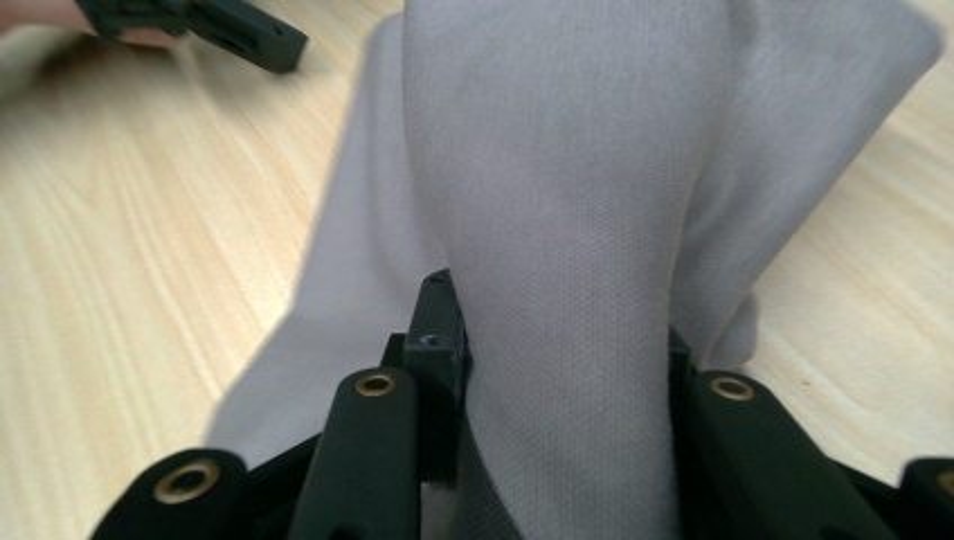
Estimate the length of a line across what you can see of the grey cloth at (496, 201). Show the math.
Real span ~ 15.5 cm
Edges: (345, 139), (755, 307)
Apparent span = sqrt((755 - 345)**2 + (307 - 139)**2) = 443 px
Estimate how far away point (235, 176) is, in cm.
20.2
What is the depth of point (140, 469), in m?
0.157
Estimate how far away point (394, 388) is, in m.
0.070
